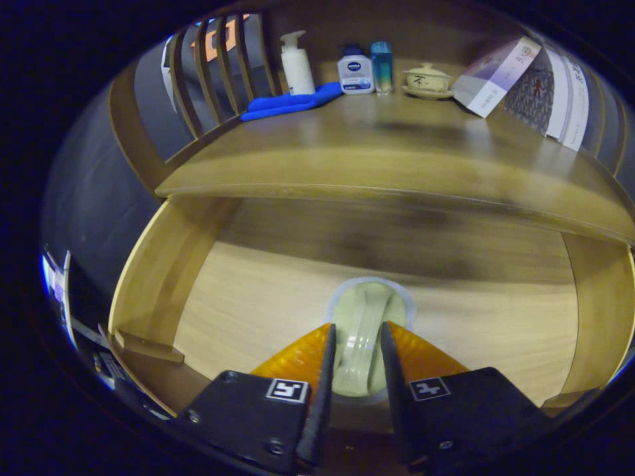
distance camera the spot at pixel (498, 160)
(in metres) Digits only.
0.104

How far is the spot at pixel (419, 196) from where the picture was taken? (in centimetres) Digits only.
9.8

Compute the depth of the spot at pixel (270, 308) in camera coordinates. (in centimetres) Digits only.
19.7

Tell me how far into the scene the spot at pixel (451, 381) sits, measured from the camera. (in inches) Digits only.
2.0

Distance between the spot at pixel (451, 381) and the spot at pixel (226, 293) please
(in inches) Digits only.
9.0

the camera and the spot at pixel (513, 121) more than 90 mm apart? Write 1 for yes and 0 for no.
1

